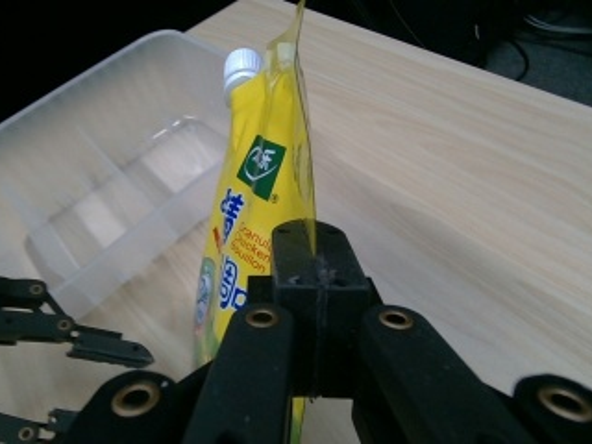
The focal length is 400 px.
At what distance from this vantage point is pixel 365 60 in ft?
1.428

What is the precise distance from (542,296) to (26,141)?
0.401 m

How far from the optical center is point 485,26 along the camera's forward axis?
4.433ft

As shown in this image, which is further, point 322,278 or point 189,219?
point 189,219

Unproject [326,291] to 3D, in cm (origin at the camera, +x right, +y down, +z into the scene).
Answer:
(0.6, 1.3, 7.6)

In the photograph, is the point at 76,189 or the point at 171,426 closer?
the point at 171,426

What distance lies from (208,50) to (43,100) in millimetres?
143

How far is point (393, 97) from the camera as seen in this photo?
0.394 metres

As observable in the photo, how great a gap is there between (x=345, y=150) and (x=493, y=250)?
0.473ft

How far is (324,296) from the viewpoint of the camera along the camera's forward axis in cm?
7.6

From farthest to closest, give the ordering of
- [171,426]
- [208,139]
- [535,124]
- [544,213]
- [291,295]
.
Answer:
[208,139] > [535,124] > [544,213] > [291,295] > [171,426]

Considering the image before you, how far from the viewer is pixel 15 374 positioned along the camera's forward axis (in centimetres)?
27.6

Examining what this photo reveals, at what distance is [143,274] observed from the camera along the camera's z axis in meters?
0.311

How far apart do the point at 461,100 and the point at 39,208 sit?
0.399 meters

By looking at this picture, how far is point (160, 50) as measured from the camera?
359 millimetres

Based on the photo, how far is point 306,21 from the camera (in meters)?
0.503

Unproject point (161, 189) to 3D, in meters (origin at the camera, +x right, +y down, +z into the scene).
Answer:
(-0.125, -0.030, 0.365)
